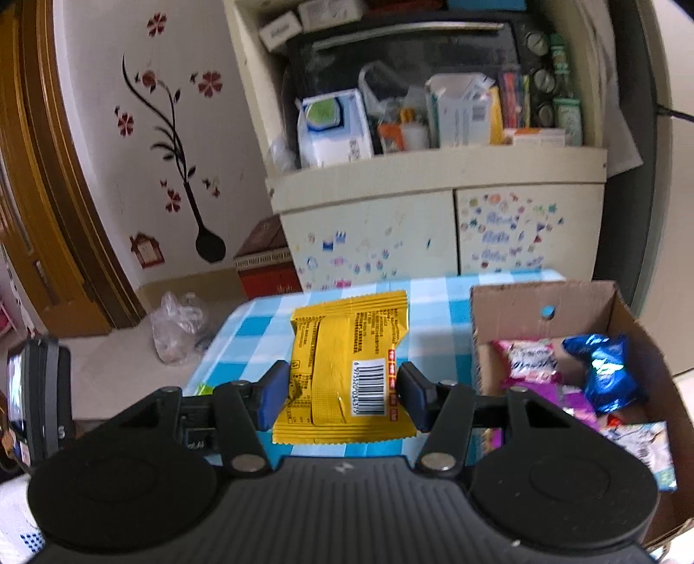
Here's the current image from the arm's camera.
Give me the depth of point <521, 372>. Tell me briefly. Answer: Point <521, 372> is at a depth of 265 millimetres.
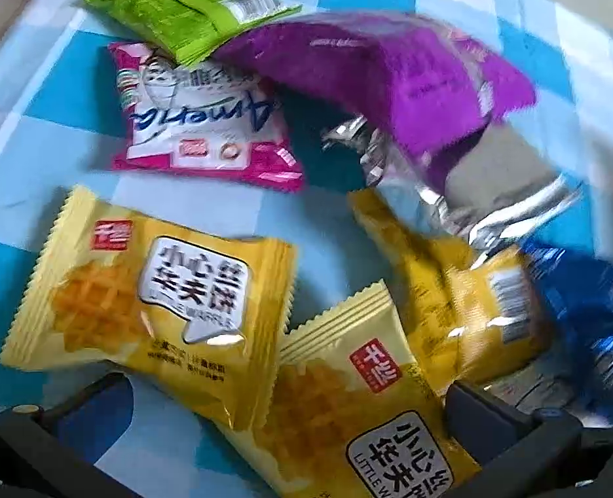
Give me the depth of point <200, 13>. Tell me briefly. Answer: Point <200, 13> is at a depth of 185 millimetres.
